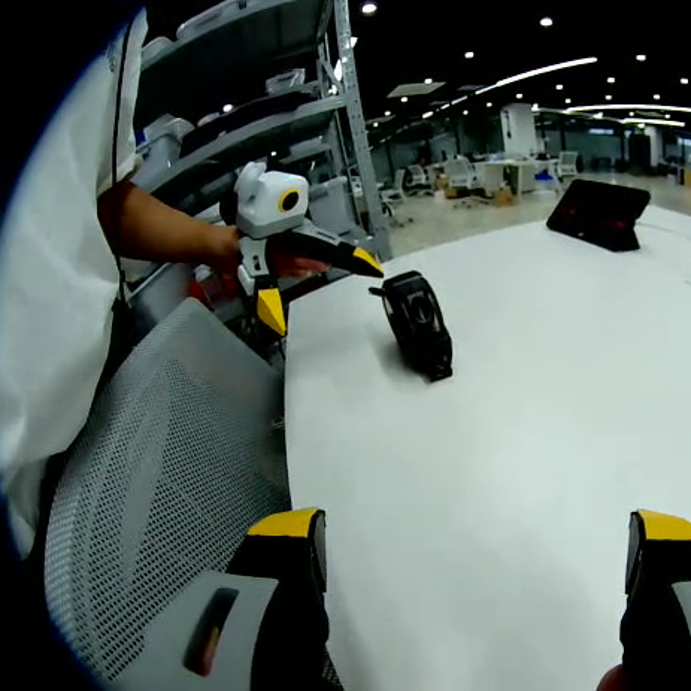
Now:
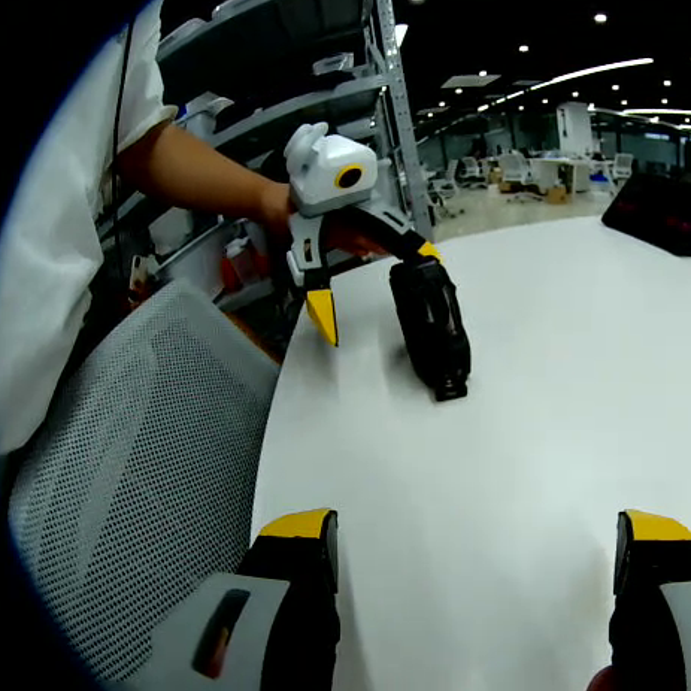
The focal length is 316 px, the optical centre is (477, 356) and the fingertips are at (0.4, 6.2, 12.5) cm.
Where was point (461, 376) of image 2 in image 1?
[447, 361]
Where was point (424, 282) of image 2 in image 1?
[415, 292]
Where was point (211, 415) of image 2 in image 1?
[232, 421]
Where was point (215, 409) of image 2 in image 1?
[235, 415]
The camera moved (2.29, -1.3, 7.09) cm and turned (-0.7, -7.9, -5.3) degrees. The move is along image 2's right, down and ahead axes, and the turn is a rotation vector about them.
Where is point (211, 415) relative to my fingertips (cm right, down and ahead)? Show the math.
Match in image 1: (232, 421)
Lens distortion: too large to triangulate
Estimated depth: about 19.7 cm
Right of the camera: about -22.9 cm
Down from the camera: about 5.1 cm
Offset = (right, down, depth) - fingertips = (-22.9, 5.1, 19.7) - (0.4, 6.2, 12.5) = (-23.3, -1.1, 7.2) cm
Would the fingertips close on that exact spot? no
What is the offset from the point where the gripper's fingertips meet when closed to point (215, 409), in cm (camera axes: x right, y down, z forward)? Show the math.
Match in image 1: (235, 415)
Lens distortion: too large to triangulate
Estimated depth: about 20.5 cm
Right of the camera: about -23.1 cm
Down from the camera: about 4.7 cm
Offset = (right, down, depth) - fingertips = (-23.1, 4.7, 20.5) - (0.4, 6.2, 12.5) = (-23.5, -1.5, 8.0) cm
Would the fingertips close on that exact spot? no
